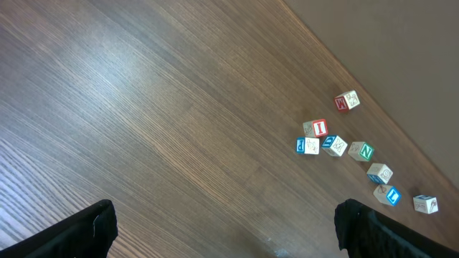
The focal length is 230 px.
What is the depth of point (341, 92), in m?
0.496
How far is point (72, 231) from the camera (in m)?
0.070
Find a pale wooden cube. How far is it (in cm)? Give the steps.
Location: (426, 204)
Edges: (424, 195), (427, 213)
Span in pixels = sqrt((427 - 424)^2 + (213 - 195)^2) = 18 px
Real span ≈ 3.7 cm
Depth = focal length * real span / span in pixels = 230 * 3.7 / 18 = 47.3 cm
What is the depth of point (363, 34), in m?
0.422
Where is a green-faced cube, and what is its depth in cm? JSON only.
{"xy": [361, 151], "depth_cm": 46.0}
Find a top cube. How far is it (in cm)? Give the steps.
Location: (346, 100)
Edges: (337, 106), (357, 96)
Span in pixels = sqrt((357 - 337)^2 + (106 - 96)^2) = 22 px
Real span ≈ 4.3 cm
Depth = focal length * real span / span in pixels = 230 * 4.3 / 22 = 45.0 cm
